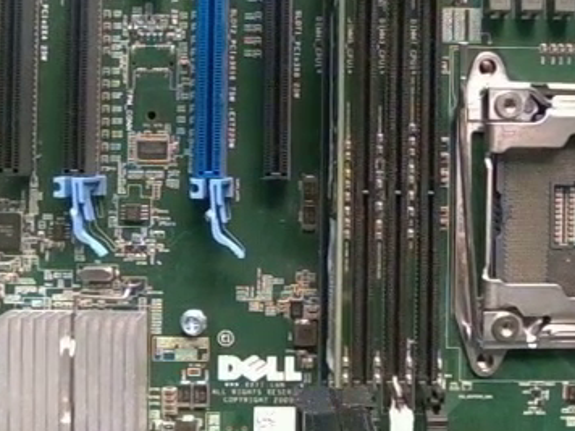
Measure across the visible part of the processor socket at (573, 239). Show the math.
Real size ≈ 8.3 cm
Opposite edges: (573, 86), (573, 347)
Size in pixels = 347 − 86 = 261 px
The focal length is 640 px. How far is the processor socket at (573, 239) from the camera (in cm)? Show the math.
Distance = focal length × real size / size in pixels = 640 × 8.3 / 261 = 20.4 cm
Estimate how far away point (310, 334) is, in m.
0.20
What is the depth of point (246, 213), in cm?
20.4
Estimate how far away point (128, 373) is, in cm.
19.7
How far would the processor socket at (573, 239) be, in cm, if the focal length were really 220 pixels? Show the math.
Distance = focal length × real size / size in pixels = 220 × 8.3 / 261 = 7.0 cm
